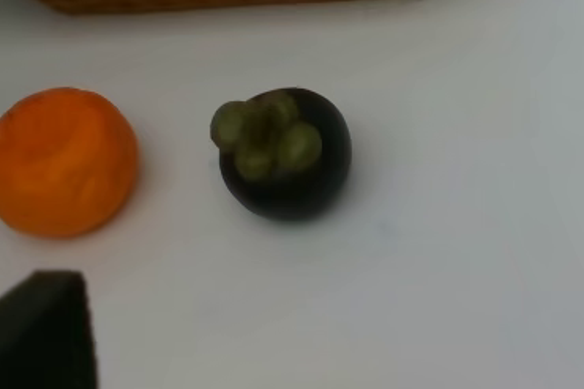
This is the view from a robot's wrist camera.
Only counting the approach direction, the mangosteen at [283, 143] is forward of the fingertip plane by 11 in.
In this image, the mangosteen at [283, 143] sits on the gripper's left.
